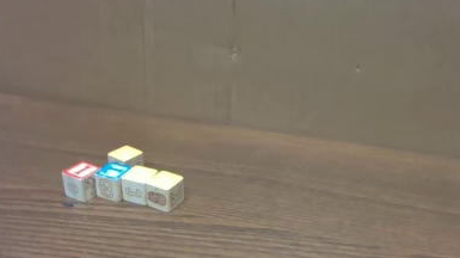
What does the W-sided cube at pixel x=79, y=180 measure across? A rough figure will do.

34mm.

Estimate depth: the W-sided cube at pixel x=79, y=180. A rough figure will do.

415mm.

